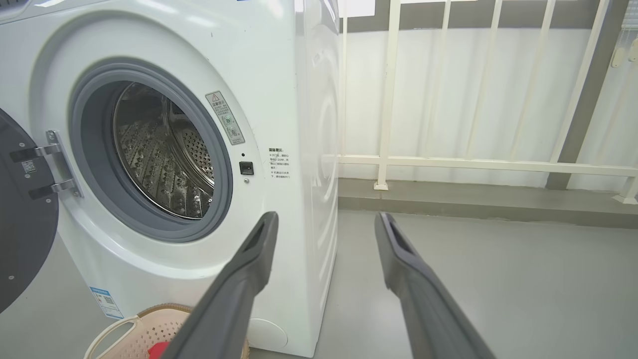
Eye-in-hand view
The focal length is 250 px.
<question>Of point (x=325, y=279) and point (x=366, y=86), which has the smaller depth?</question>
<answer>point (x=325, y=279)</answer>
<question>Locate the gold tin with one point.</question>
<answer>no gold tin visible</answer>
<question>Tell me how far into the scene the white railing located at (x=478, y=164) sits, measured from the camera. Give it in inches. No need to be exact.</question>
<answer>44 inches</answer>
